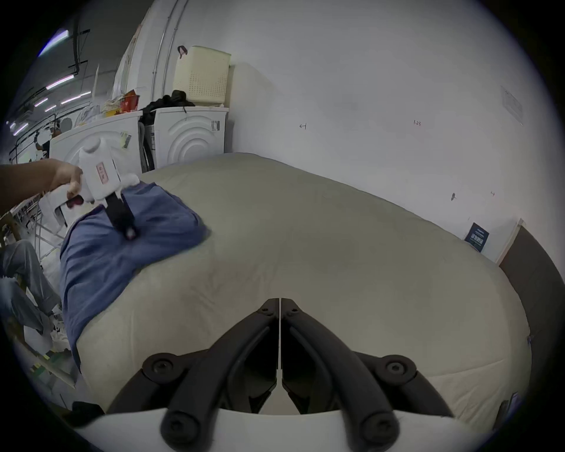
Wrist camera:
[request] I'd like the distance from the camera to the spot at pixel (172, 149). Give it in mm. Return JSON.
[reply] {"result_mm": 814}
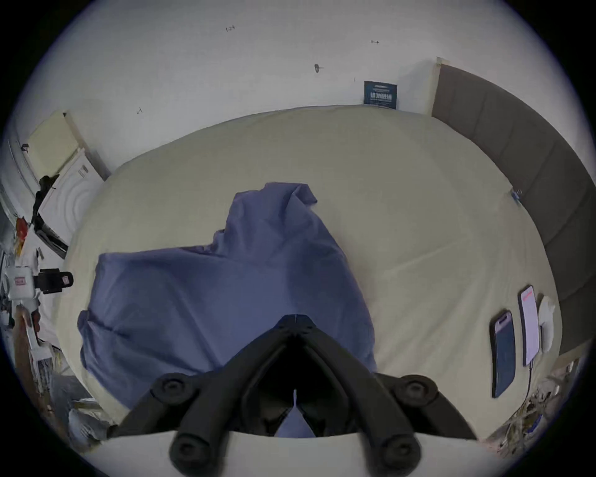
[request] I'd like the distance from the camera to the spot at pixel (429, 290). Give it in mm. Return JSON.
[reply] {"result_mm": 194}
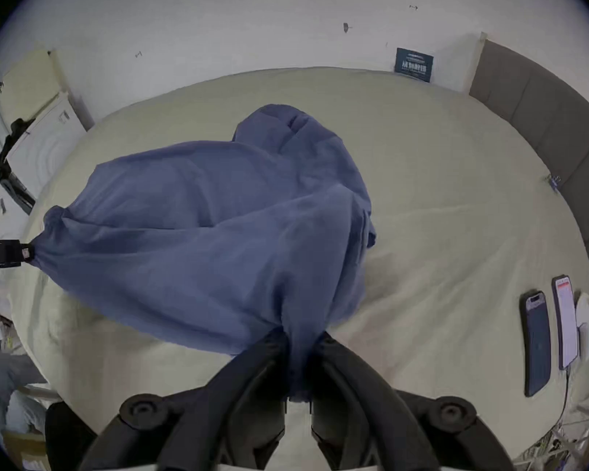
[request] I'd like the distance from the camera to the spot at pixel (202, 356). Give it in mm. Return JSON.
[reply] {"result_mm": 170}
